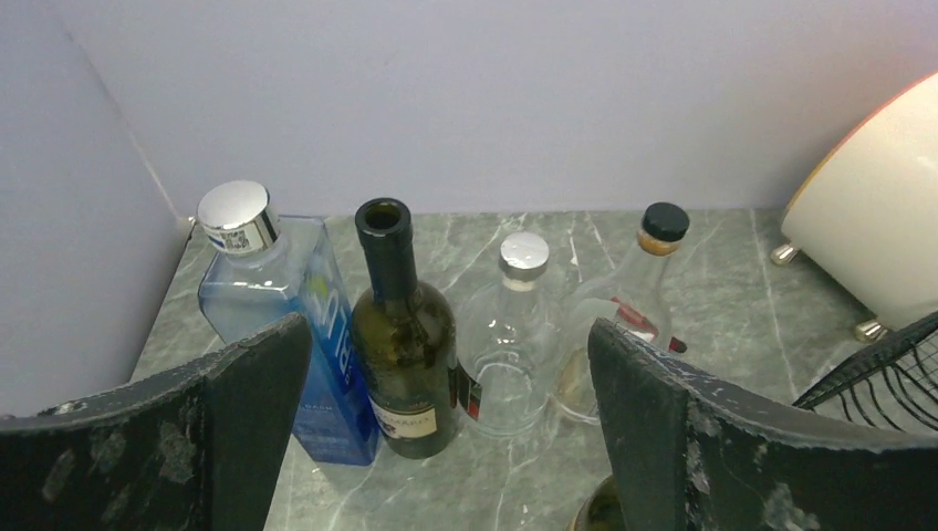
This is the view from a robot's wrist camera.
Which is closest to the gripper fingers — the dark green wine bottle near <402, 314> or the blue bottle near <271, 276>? the blue bottle
